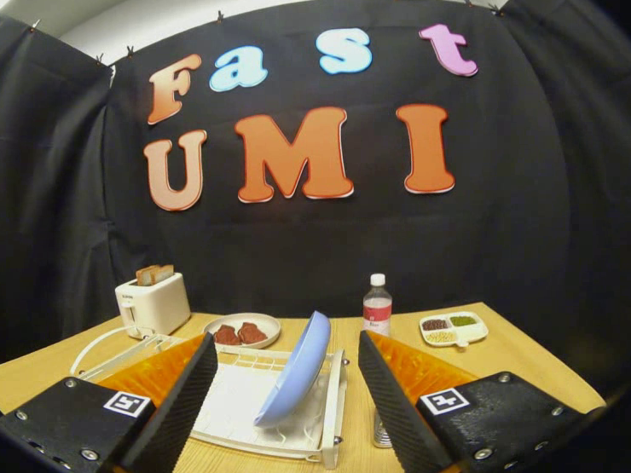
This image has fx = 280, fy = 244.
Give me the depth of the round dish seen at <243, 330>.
About 24.5 in.
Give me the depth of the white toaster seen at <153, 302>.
About 21.8 in.
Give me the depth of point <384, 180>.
About 29.8 in.
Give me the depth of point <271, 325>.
About 26.3 in.
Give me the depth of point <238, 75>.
About 31.4 in.
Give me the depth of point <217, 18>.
About 32.5 in.
